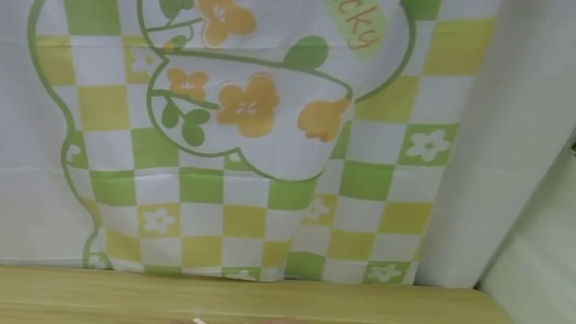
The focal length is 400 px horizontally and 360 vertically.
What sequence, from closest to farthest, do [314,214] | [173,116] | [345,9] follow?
[345,9], [173,116], [314,214]

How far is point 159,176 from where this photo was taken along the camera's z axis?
2.054ft

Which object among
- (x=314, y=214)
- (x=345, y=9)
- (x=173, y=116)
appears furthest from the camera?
(x=314, y=214)

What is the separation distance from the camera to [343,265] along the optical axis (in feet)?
2.507

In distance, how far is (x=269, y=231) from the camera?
0.683 metres

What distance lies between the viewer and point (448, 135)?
2.142 feet

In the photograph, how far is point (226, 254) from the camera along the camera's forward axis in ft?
2.279

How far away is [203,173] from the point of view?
635 mm

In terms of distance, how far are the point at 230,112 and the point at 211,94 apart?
1.53 inches

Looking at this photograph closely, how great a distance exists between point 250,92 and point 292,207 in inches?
8.49

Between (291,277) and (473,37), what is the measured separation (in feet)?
1.627

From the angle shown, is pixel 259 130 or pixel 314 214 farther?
pixel 314 214

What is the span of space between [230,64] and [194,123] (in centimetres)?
10.5

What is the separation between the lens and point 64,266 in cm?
68.5

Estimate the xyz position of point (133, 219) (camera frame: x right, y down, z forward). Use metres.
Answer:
(-0.254, 0.103, 0.632)

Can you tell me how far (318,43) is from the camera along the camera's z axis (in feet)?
1.810

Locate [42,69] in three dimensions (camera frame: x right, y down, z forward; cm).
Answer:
(-32.6, -14.3, 50.4)

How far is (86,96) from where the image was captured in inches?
21.22

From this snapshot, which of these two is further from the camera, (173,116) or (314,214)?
(314,214)

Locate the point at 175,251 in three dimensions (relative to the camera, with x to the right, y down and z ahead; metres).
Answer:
(-0.196, 0.176, 0.683)

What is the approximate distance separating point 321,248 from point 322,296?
0.094 m

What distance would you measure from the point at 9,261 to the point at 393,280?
0.737 metres
